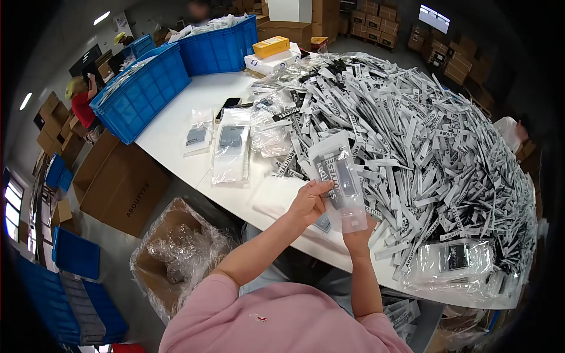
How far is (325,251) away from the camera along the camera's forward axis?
46.6 centimetres

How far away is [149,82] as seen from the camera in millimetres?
710

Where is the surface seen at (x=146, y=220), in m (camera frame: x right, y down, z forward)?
(-1.177, 0.398, 1.236)

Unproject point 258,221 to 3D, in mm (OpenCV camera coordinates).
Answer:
(-60, 132, 502)

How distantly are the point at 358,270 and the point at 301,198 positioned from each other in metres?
0.22

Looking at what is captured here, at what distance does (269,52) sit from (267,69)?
0.12 meters

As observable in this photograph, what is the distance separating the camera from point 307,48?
206.2 cm

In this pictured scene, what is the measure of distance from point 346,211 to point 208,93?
35.69 inches

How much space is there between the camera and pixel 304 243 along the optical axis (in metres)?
0.47

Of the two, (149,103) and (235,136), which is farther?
(149,103)

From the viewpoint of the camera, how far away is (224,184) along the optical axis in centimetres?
57.8

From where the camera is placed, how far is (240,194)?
562 millimetres

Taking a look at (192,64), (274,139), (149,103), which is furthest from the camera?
(192,64)

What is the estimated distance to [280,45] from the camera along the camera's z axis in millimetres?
851

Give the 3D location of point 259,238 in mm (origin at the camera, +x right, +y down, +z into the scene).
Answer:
(-39, 124, 338)

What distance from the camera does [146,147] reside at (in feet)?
2.52

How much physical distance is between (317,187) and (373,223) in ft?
0.47

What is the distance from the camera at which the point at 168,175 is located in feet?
4.25

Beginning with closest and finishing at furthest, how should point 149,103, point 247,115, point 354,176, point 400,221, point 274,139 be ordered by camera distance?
point 354,176 < point 400,221 < point 274,139 < point 247,115 < point 149,103

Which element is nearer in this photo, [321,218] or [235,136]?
[321,218]

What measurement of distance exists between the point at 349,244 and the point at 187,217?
2.697 ft

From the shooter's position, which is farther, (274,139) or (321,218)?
(274,139)

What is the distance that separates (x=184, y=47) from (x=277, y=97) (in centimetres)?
92.0
